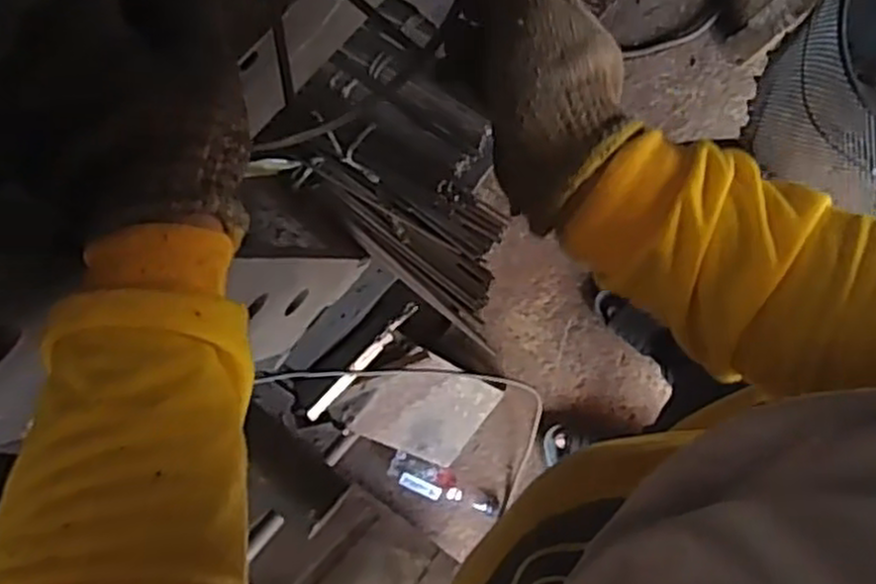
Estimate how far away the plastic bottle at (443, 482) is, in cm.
130.3
